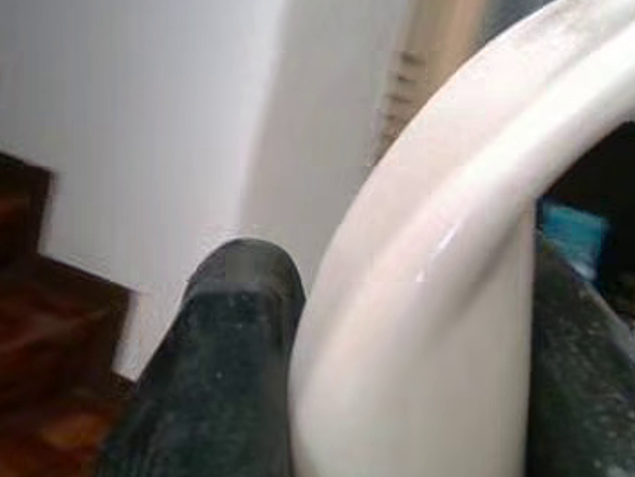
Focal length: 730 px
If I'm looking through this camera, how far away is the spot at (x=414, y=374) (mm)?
58
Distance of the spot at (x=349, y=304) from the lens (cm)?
6.1
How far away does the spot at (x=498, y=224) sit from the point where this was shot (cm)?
5.8
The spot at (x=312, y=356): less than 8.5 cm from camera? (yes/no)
Yes.
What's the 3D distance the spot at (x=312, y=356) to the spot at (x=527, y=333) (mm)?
18
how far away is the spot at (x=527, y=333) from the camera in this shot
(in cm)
6.2
